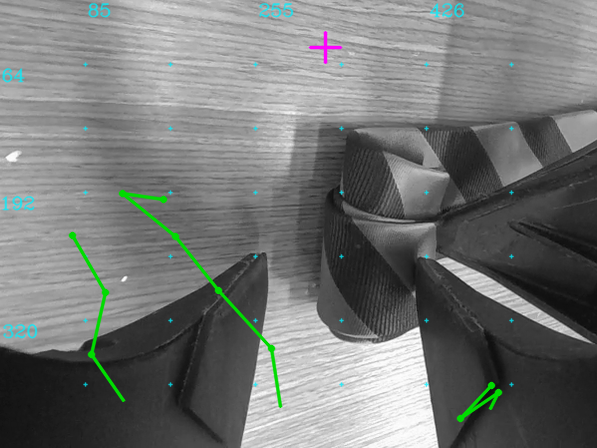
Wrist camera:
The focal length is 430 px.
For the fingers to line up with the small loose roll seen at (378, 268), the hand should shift 1.3cm right.
